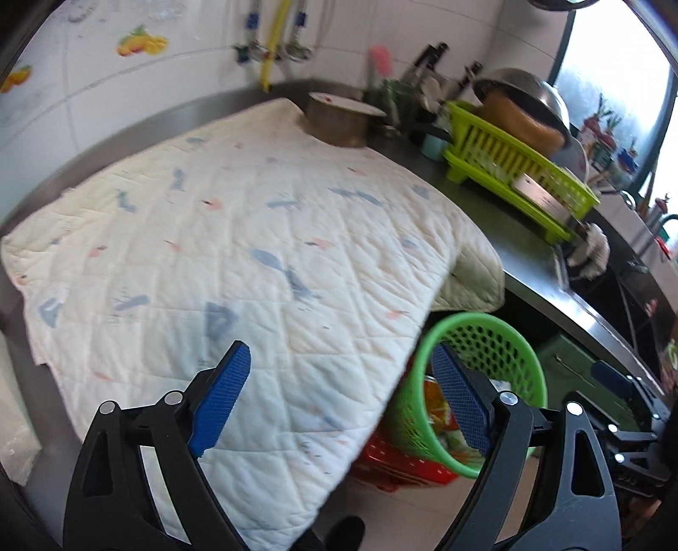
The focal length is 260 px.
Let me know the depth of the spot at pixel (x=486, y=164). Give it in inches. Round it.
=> around 19 in
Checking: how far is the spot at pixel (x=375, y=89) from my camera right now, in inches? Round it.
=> around 24 in
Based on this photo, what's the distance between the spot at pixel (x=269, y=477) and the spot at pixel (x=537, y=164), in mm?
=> around 670 mm
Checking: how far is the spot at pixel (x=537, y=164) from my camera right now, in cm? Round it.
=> around 40 cm
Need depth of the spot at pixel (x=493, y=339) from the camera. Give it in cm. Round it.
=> around 41 cm
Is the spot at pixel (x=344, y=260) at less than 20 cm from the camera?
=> no
